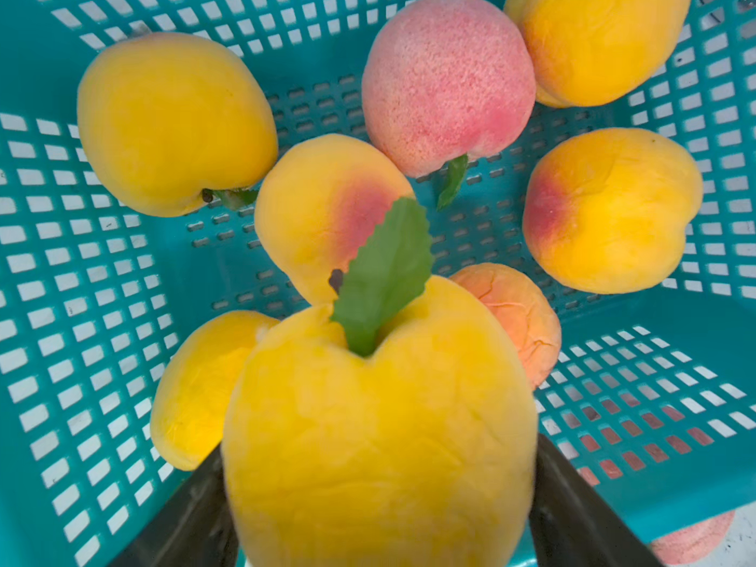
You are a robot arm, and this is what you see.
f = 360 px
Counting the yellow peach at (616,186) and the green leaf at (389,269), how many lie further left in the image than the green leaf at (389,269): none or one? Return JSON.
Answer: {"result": "none"}
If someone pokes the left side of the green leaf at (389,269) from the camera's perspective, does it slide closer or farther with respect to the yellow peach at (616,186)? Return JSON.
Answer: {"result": "closer"}
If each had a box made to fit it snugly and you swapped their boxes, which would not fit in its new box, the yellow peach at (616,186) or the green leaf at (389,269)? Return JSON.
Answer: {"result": "the yellow peach"}
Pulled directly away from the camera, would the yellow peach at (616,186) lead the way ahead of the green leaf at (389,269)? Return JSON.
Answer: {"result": "yes"}
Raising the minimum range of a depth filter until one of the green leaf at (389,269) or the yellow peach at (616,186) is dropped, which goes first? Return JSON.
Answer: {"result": "the green leaf"}
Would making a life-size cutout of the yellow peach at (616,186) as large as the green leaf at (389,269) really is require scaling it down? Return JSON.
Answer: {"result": "yes"}
